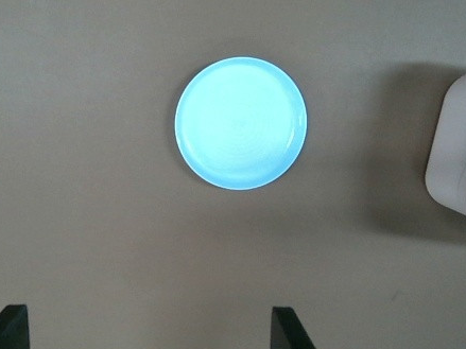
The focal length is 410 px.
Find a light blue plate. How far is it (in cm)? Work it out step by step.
Location: (241, 110)
Opposite edges: (240, 57), (240, 189)
Size in the image = 189 − 57 = 132 px
Real size ≈ 18.5 cm
Depth = focal length × real size ÷ size in the image = 410 × 18.5 ÷ 132 = 57.5 cm
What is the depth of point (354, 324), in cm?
64.9
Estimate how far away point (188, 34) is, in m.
0.575
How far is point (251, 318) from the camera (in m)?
0.645
